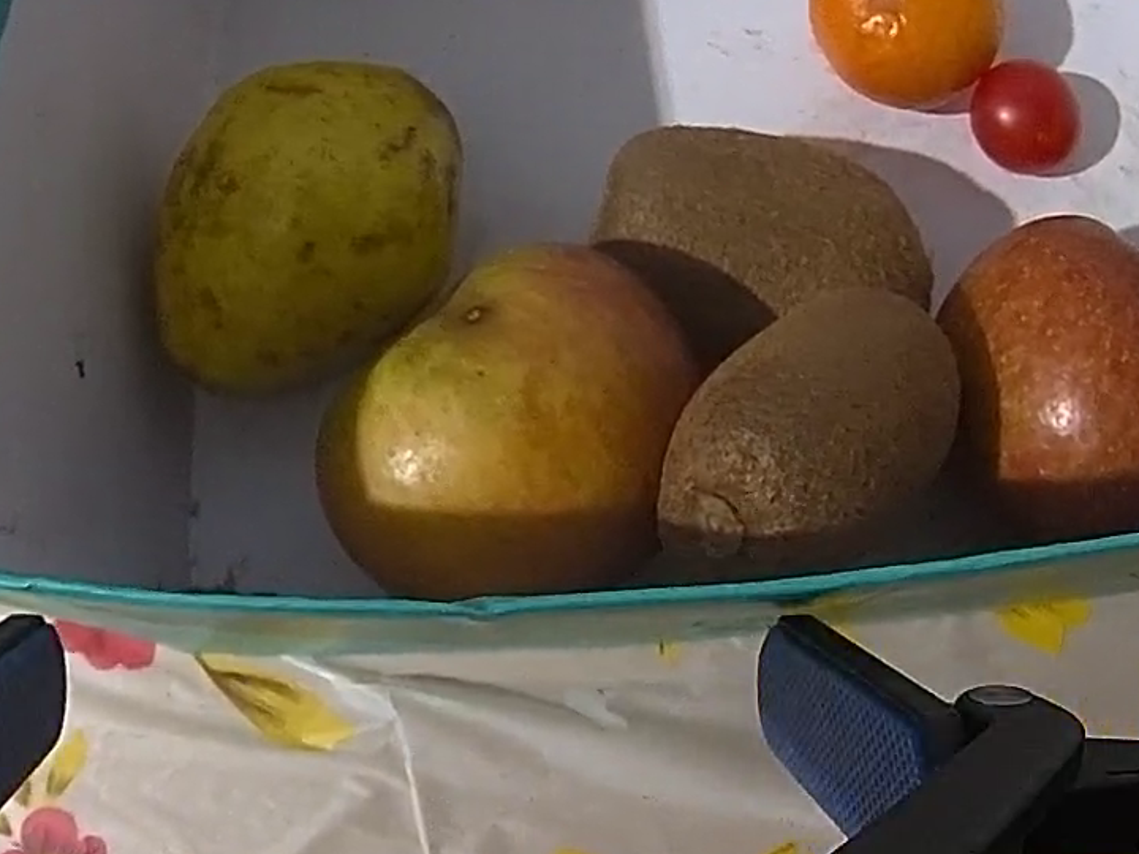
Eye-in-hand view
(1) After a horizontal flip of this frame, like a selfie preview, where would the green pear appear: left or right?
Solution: Right
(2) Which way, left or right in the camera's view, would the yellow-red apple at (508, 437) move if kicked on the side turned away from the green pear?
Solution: Left
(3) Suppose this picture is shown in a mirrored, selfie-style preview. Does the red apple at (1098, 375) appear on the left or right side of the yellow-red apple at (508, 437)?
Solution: Left
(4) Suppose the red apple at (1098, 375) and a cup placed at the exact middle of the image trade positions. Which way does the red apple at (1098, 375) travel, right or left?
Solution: Left
